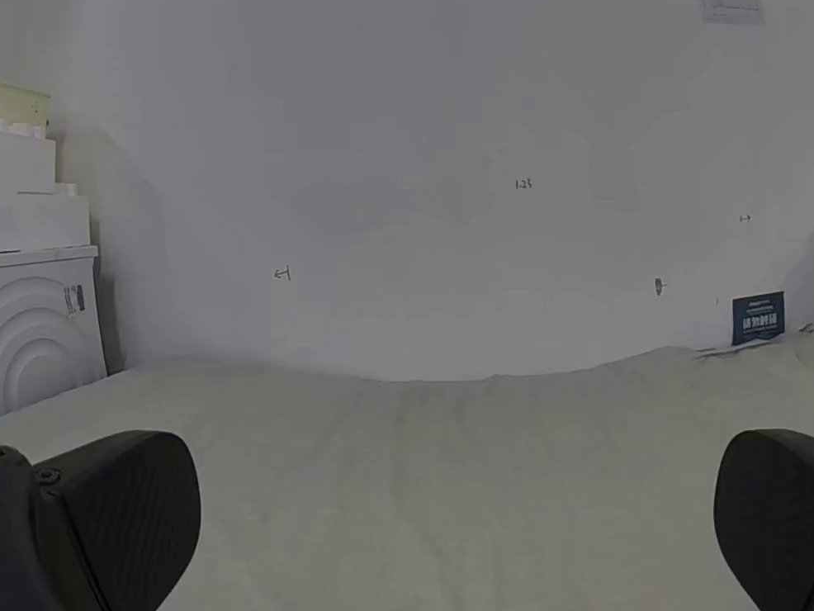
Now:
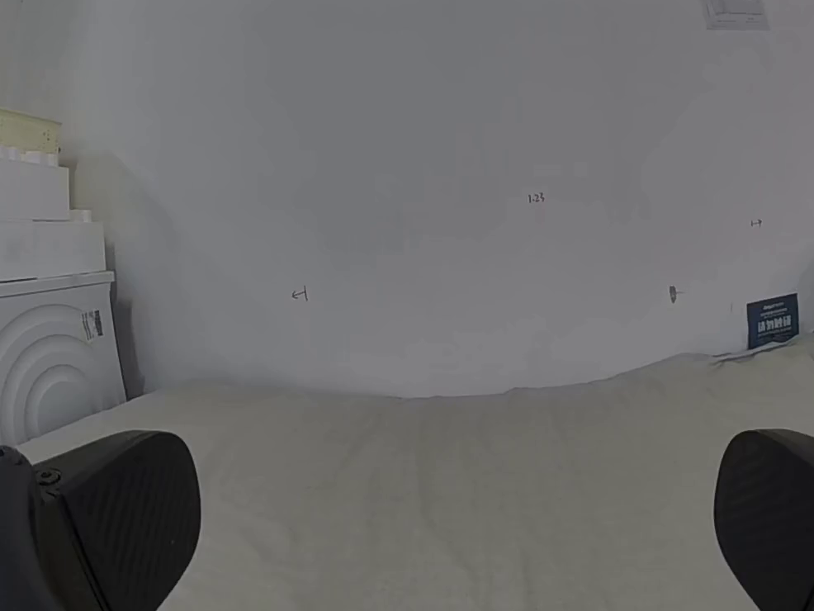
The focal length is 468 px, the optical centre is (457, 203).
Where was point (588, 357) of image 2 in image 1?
[570, 347]
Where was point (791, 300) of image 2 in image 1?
[777, 297]
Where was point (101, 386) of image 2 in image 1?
[81, 361]
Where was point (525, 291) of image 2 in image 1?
[509, 278]
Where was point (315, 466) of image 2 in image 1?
[290, 446]
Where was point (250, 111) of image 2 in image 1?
[239, 88]
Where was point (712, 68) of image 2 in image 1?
[707, 62]
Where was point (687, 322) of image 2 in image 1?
[671, 315]
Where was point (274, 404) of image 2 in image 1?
[253, 384]
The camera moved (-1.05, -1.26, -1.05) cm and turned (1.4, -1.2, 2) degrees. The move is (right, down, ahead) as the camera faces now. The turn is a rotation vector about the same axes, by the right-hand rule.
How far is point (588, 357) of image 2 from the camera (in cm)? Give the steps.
Same point in image 1: (570, 347)
Lens distortion: too large to triangulate
Estimated depth ≈ 114.1 cm
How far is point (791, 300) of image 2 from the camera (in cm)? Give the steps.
Same point in image 1: (777, 297)
Lens distortion: too large to triangulate
Estimated depth ≈ 110.2 cm
